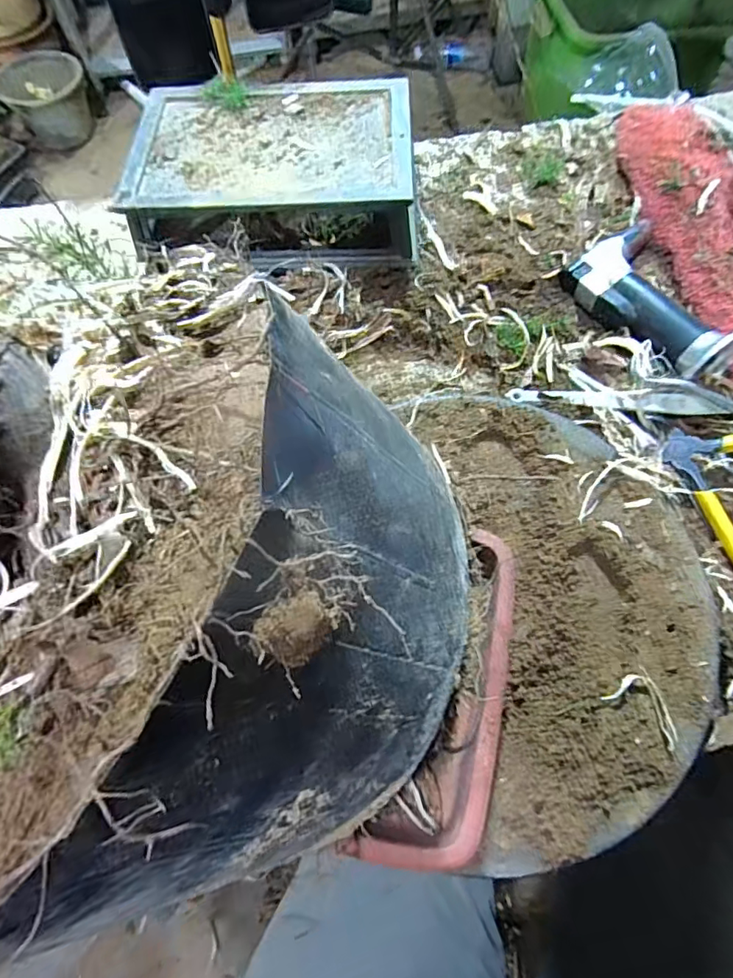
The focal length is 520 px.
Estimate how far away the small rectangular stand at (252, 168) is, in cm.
39.0
